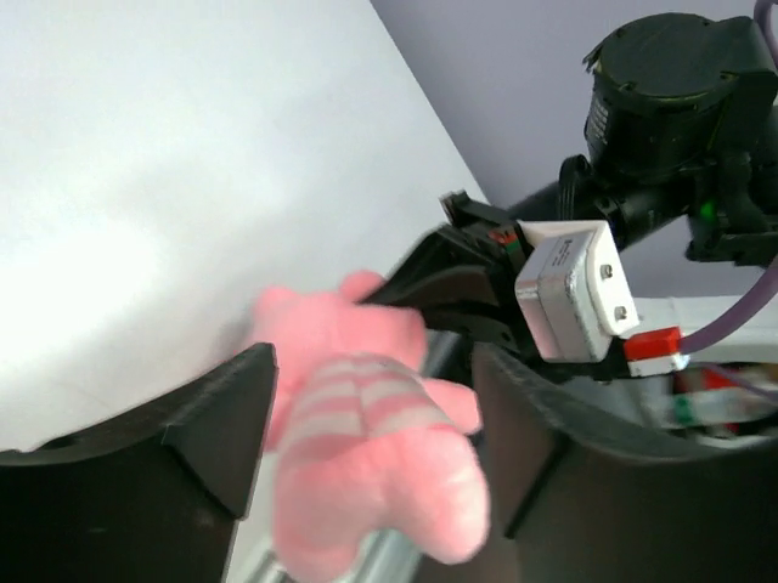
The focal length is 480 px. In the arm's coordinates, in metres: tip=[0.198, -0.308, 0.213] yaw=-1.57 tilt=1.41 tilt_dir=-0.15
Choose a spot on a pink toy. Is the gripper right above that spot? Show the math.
Pink toy: pixel (377, 456)
Where the gripper would land: (148, 437)
Offset right in the image ≈ 0.031 m
Offset up in the image ≈ -0.025 m
Image right, in the arm's axes = (cos(yaw), sin(yaw)) = (cos(-1.57), sin(-1.57)) = (0.001, -1.000)
Image up, in the arm's axes = (-sin(yaw), cos(yaw)) = (1.000, 0.001)
Move = offset right × image right + offset up × image up = 0.031 × (0.001, -1.000) + (-0.025) × (1.000, 0.001) = (-0.025, -0.031) m
New position = tip + move = (0.198, -0.308) + (-0.025, -0.031) = (0.173, -0.339) m
Length of the move = √((-0.025)² + (-0.031)²) = 0.040 m
Lined up (within 0.02 m)? 0.040 ≥ 0.02, so no
